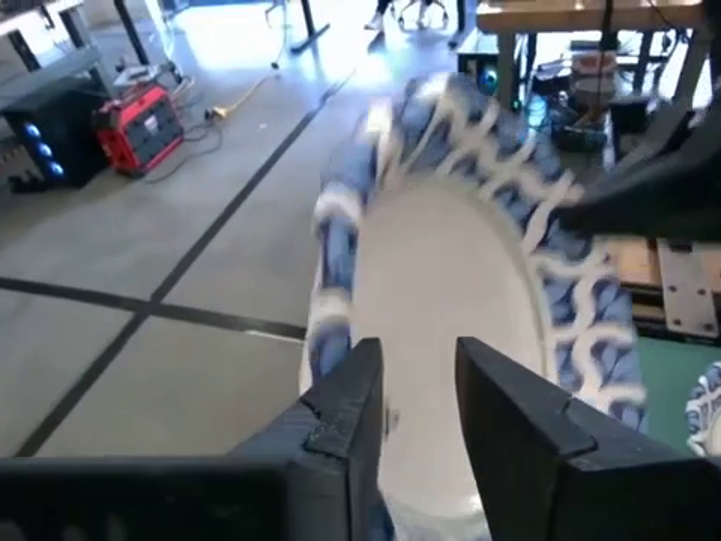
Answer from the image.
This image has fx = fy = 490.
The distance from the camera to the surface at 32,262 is 2.42 m.
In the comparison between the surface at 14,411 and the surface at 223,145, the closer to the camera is the surface at 14,411.
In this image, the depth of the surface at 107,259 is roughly 2.36 m.
